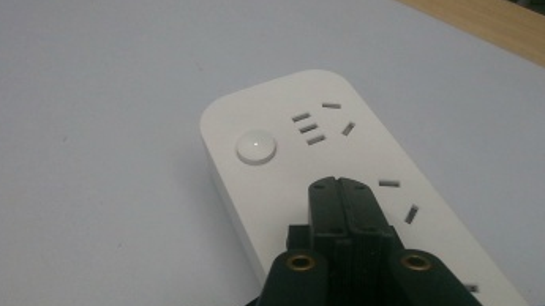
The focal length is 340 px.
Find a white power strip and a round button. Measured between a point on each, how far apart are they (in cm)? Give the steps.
White power strip: at (293, 133), depth ≈ 13.5 cm
Round button: at (255, 145), depth ≈ 12.9 cm
Offset in the image plane ≈ 1.5 cm
Depth offset = 13.5 - 12.9 = 0.6 cm
Distance = √(offset in the image plane² + depth offset²) = √(1.5² + 0.6²) = 1.6 cm
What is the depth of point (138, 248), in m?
0.142
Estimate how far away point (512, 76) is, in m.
0.207
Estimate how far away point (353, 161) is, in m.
0.129
